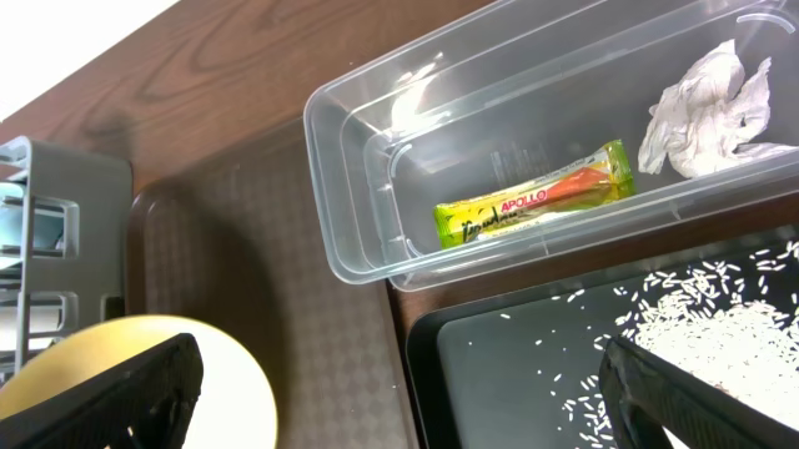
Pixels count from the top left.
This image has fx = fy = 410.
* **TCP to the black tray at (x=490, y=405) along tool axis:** 14 cm.
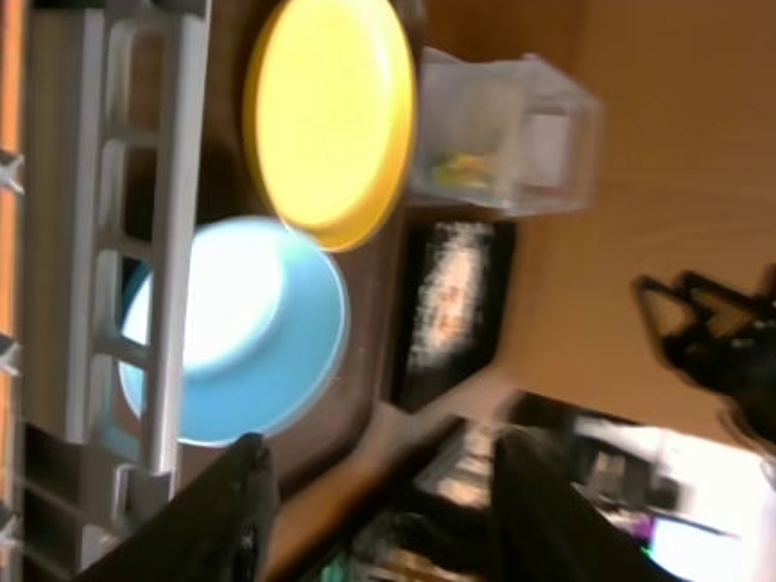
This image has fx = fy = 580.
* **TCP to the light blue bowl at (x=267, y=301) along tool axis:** 26 cm.
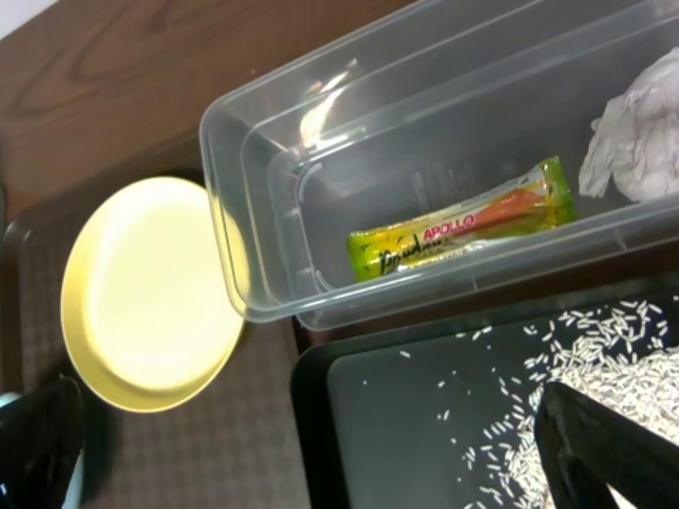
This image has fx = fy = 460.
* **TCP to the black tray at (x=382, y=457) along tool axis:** 14 cm.
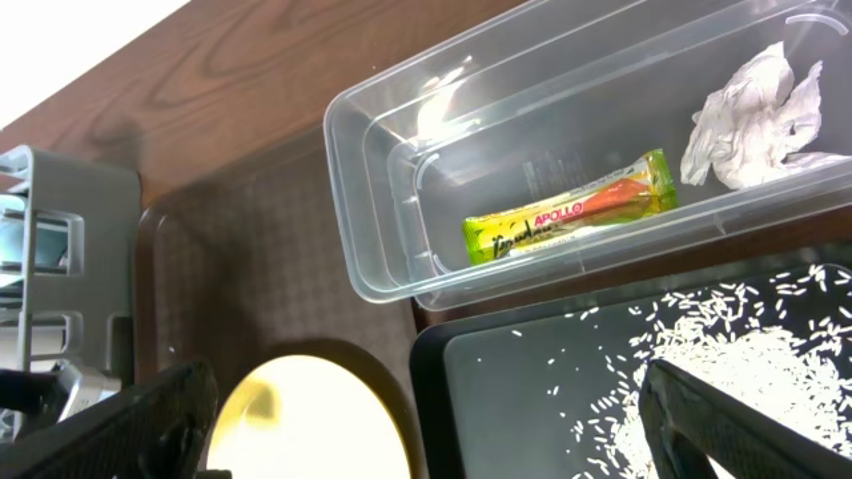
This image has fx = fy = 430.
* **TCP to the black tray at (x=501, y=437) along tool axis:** 14 cm.
